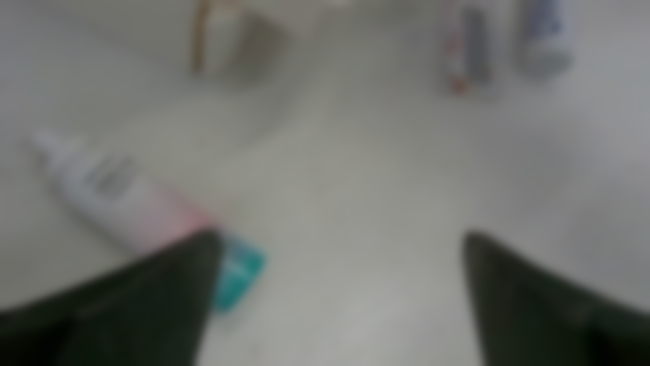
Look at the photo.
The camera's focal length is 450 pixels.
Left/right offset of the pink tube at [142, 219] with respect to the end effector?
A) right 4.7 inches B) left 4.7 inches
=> B
